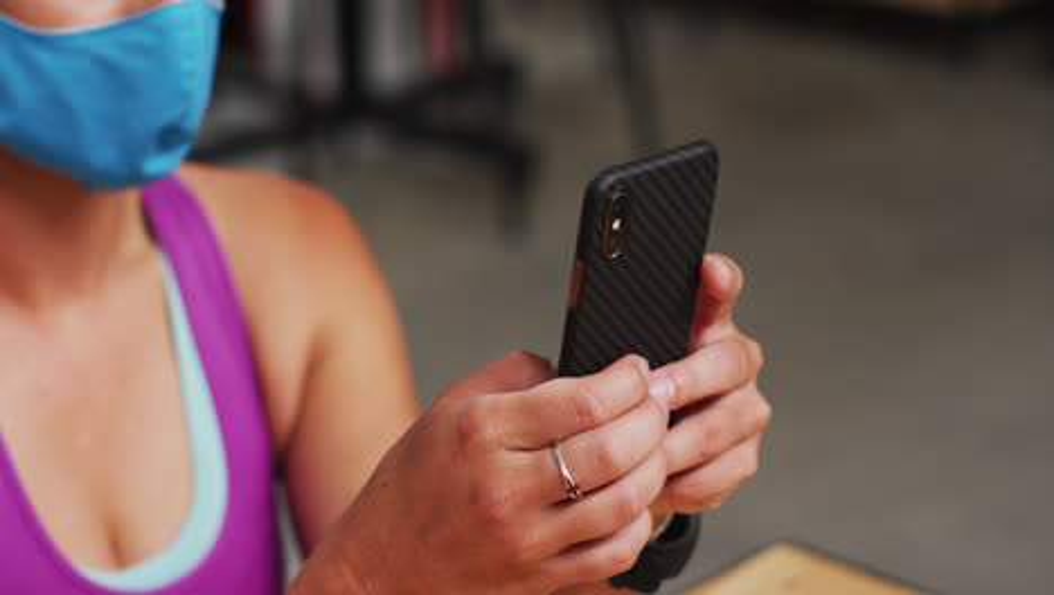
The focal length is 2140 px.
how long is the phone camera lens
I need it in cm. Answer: ~2.4 centimetres.
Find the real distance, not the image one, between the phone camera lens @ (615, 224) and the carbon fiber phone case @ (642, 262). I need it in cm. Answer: ~3.2 centimetres.
